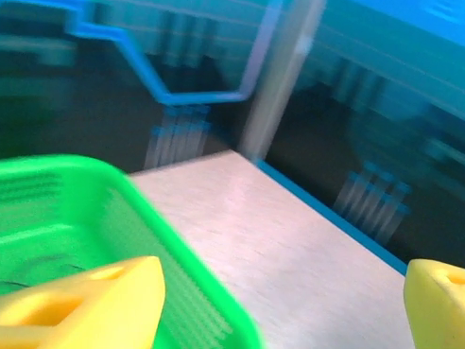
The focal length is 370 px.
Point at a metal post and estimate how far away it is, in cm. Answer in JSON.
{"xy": [304, 14], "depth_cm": 76.3}
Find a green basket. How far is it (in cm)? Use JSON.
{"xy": [59, 216], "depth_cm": 48.7}
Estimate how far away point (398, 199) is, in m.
0.726
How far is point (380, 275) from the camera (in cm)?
65.8
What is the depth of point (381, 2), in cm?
69.2
